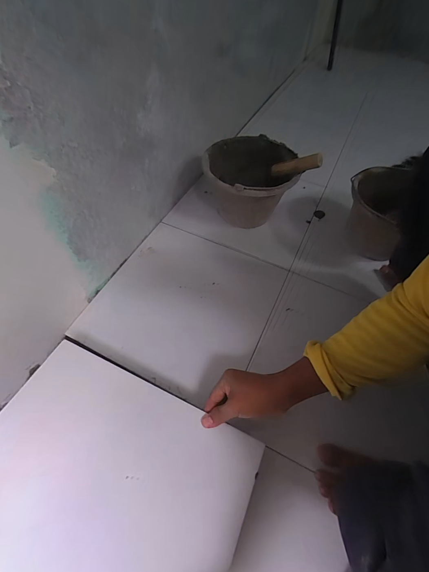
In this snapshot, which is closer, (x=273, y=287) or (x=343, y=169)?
(x=273, y=287)

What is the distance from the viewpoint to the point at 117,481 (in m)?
0.39

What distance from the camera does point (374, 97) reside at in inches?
54.18

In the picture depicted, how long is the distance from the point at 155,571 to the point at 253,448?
0.19 m

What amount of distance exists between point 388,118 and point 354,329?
162.1cm

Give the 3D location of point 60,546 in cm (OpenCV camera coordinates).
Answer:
(-19.2, 32.4, 34.2)

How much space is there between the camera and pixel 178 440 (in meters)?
0.42

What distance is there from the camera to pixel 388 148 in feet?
5.13

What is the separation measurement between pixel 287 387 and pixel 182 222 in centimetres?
55.4

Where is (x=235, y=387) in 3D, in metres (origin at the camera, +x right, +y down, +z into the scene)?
(0.033, 0.157, 0.426)

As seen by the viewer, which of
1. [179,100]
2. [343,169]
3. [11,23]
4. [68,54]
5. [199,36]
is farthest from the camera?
[343,169]

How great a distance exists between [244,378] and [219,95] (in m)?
1.07

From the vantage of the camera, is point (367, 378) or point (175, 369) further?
point (175, 369)

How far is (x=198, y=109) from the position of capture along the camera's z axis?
1.05 metres

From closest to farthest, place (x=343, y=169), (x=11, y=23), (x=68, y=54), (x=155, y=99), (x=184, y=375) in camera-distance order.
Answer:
(x=11, y=23), (x=68, y=54), (x=184, y=375), (x=155, y=99), (x=343, y=169)

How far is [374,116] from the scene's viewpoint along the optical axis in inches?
56.65

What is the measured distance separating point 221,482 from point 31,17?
666 millimetres

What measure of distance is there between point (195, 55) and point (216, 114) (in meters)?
0.38

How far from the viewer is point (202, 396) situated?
0.54 m

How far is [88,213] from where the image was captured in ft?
1.78

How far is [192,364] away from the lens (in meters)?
0.58

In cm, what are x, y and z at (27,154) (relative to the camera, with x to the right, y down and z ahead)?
(-27.2, -19.2, 40.1)

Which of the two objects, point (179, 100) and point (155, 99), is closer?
point (155, 99)
